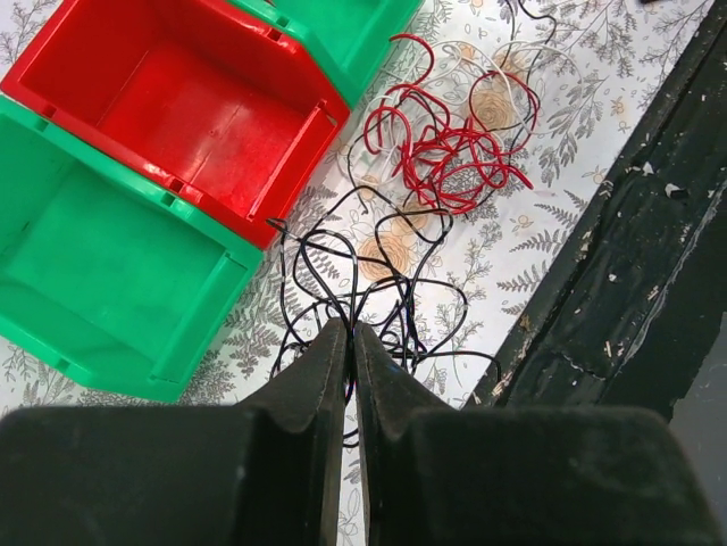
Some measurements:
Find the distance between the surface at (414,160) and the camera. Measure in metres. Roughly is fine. Measured from the camera, the surface at (414,160) is 0.35 m away.
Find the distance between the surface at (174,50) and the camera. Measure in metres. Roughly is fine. Measured from the camera, the surface at (174,50) is 0.35 m away.
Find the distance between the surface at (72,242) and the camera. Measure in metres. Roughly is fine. Measured from the camera, the surface at (72,242) is 0.33 m away.
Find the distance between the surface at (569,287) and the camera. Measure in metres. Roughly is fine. Measured from the camera, the surface at (569,287) is 0.36 m away.
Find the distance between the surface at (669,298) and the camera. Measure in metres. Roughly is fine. Measured from the camera, the surface at (669,298) is 0.35 m away.
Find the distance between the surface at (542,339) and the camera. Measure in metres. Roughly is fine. Measured from the camera, the surface at (542,339) is 0.35 m away.
